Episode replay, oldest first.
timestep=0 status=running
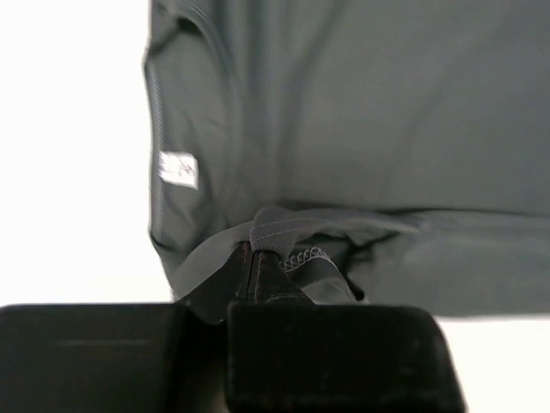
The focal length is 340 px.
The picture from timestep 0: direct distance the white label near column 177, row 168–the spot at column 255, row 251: 0.152m.
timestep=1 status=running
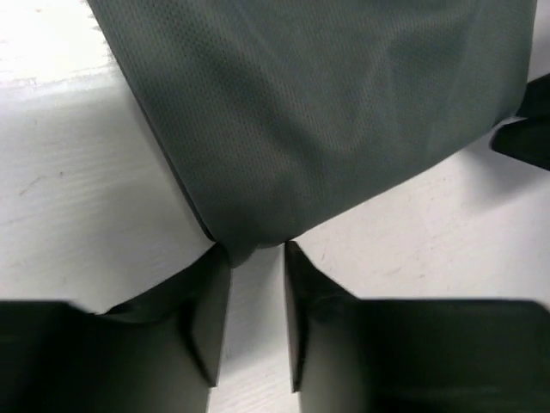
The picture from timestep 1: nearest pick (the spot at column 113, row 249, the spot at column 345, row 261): The spot at column 113, row 249.
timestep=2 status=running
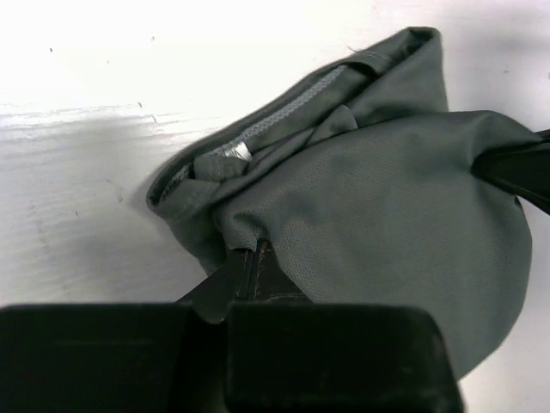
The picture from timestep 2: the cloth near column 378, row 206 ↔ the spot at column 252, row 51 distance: 0.097m.
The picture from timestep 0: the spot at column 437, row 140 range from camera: 0.245m.
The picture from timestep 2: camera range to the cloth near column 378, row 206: 0.172m.
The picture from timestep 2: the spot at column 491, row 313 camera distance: 0.209m.
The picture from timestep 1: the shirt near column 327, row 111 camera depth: 0.138m.
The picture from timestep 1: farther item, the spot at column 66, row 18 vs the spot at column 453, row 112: The spot at column 453, row 112.
